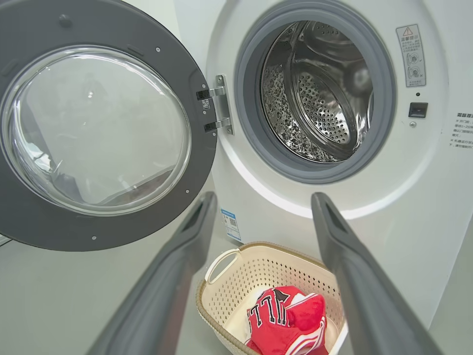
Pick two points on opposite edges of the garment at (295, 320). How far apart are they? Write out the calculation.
Real size ~ 15.7 cm
Edge pixels: (248, 320), (326, 320)
Size in the image = 326 - 248 = 78 px
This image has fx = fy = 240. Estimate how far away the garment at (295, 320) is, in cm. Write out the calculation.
Depth = focal length * real size / size in the image = 240 * 15.7 / 78 = 48.3 cm
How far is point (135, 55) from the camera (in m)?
0.425
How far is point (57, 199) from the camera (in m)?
0.404
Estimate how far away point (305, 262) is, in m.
0.547
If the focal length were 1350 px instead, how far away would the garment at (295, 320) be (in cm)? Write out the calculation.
Depth = focal length * real size / size in the image = 1350 * 15.7 / 78 = 271.7 cm
